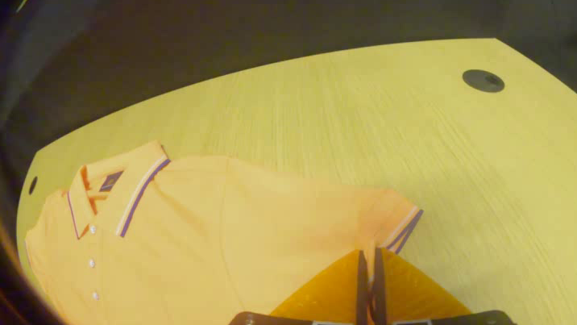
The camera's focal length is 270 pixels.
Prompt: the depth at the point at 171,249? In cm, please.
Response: Roughly 16.9 centimetres.

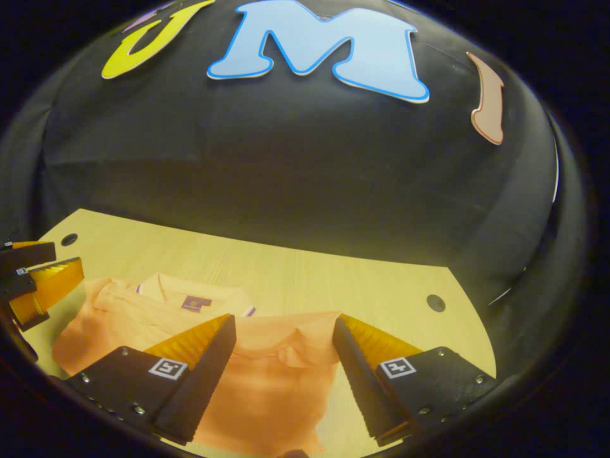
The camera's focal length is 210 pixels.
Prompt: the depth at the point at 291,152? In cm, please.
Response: Roughly 29.4 centimetres.

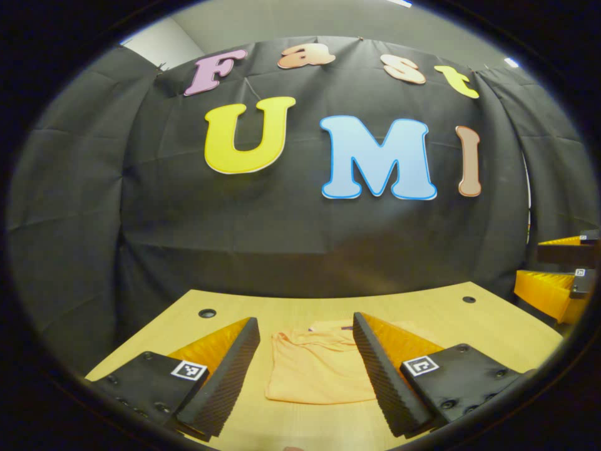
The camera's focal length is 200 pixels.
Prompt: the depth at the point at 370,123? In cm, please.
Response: Roughly 54.0 centimetres.

